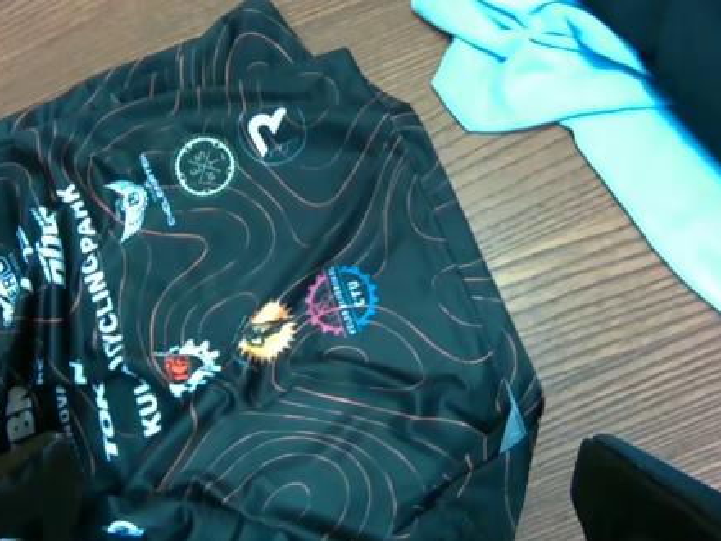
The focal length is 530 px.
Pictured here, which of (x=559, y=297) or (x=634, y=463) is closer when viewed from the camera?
(x=634, y=463)

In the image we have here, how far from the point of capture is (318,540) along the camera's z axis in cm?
28.3

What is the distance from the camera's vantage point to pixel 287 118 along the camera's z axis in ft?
1.157

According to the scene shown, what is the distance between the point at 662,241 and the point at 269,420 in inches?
9.55

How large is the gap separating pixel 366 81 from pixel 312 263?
12.9cm

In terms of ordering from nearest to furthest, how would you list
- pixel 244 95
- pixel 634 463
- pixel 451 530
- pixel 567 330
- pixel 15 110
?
pixel 634 463 → pixel 451 530 → pixel 567 330 → pixel 244 95 → pixel 15 110

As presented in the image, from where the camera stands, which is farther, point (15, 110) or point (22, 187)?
point (15, 110)

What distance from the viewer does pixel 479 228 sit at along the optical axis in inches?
12.62

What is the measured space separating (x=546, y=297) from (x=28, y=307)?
319mm

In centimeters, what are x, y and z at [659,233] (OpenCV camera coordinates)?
(16.6, -2.1, 30.6)

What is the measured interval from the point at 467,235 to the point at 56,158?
0.915 ft

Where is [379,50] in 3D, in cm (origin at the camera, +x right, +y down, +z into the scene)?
(1.2, -15.0, 36.1)

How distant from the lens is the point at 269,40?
1.186 ft

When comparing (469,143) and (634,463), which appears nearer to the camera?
(634,463)

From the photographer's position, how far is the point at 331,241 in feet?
1.077

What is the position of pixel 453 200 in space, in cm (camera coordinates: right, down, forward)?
(5.5, -4.2, 32.3)

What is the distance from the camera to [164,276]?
13.12 inches

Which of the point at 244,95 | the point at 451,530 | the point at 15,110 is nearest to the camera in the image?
the point at 451,530

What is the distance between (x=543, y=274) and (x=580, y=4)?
169mm

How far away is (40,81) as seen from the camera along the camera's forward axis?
1.285 feet

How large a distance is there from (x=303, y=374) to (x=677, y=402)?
0.650 ft

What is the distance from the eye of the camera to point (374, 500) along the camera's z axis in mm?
287

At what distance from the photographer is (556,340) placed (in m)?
0.299
